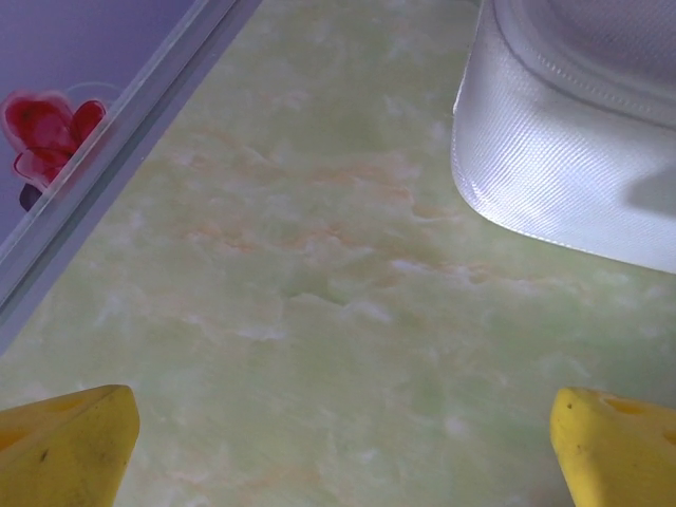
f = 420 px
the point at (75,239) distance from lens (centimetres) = 21
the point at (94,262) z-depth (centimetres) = 20
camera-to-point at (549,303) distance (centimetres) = 17
